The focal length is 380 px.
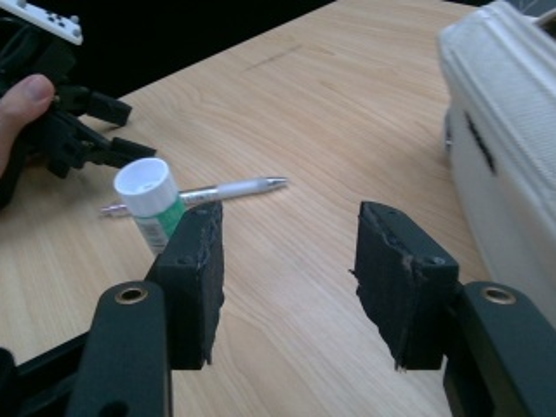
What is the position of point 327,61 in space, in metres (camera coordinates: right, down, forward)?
(0.055, -0.165, 0.427)

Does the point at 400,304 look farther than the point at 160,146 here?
No

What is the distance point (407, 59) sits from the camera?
0.40 meters

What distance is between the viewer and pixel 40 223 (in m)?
0.30

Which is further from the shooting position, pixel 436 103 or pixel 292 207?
pixel 436 103

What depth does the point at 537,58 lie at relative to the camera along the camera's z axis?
0.527 feet

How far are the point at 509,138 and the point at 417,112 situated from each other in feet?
0.63

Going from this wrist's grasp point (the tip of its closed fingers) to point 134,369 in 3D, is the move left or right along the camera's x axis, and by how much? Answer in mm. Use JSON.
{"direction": "left", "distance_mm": 23}

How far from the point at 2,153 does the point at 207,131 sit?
16.8cm

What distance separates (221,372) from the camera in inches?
7.75

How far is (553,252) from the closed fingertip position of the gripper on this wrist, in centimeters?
9.4

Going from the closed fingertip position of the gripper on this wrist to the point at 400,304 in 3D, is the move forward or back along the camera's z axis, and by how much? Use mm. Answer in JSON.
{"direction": "back", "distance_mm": 34}

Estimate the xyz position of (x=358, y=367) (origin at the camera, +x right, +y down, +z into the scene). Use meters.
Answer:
(0.040, 0.080, 0.191)

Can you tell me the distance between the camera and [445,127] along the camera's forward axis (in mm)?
267

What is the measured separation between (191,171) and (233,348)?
16.7cm

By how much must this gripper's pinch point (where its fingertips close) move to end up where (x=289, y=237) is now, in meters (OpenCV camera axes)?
(0.004, 0.013, 0.143)

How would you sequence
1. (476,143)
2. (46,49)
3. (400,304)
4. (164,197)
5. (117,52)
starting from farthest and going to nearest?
(117,52)
(46,49)
(476,143)
(164,197)
(400,304)

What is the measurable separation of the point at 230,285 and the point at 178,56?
0.66m

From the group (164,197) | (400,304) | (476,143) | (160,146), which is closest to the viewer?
(400,304)

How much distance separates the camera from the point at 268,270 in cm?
23.9

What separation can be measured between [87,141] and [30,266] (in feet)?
0.33

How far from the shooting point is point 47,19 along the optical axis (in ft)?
0.83

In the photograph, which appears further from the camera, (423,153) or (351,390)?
(423,153)

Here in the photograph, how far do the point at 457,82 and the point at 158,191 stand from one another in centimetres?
16.2

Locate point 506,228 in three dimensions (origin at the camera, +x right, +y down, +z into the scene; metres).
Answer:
(0.109, 0.010, 0.186)

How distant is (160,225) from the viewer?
0.17m

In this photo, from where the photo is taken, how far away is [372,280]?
0.09 m
